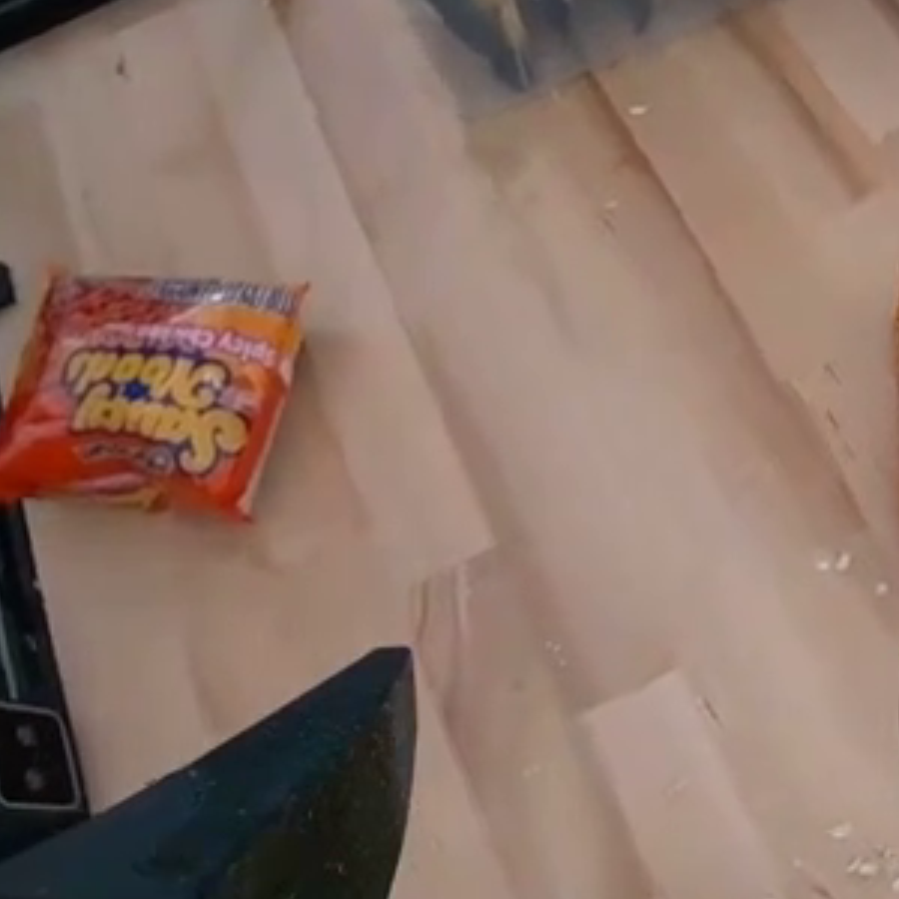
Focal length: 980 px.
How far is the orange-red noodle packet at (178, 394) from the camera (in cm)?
43.9
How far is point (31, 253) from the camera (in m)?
0.51
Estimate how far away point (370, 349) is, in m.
0.46
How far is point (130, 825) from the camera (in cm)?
6.5
